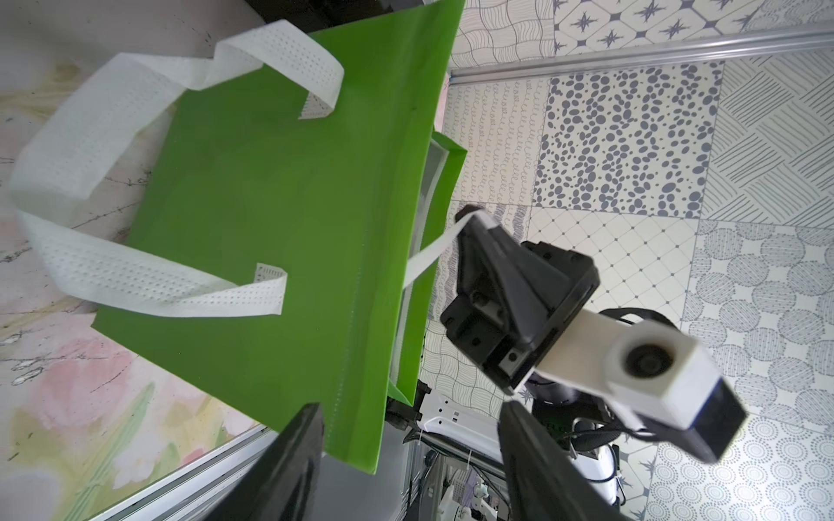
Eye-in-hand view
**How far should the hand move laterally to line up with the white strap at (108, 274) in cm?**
12.8 to the left

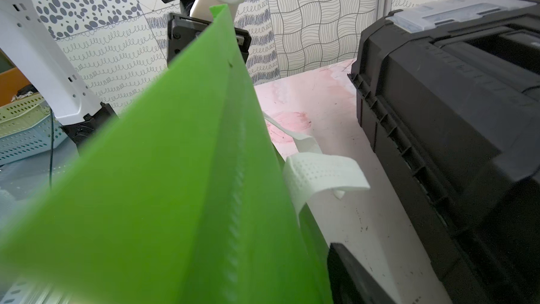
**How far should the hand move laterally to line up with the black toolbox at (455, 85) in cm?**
15.8 to the right

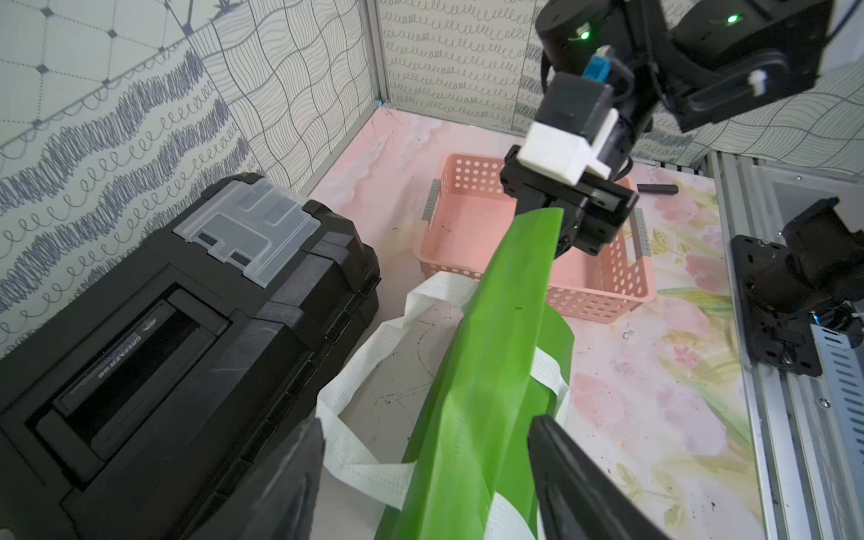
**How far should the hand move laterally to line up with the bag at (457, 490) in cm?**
1.5 to the right

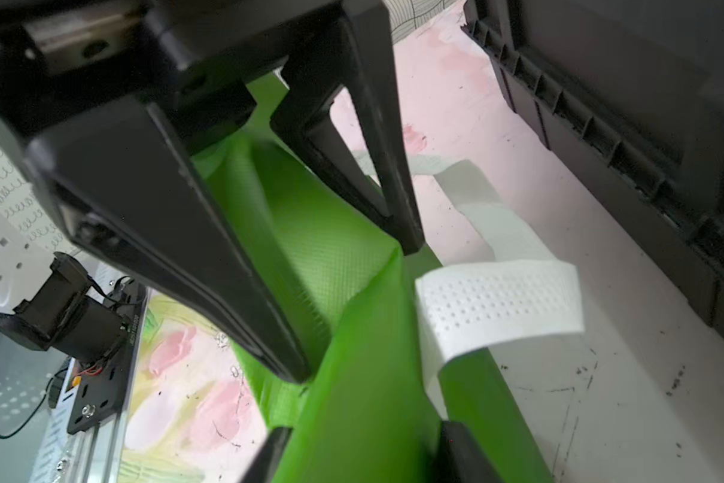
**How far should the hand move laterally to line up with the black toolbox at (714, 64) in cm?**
12.8 to the right

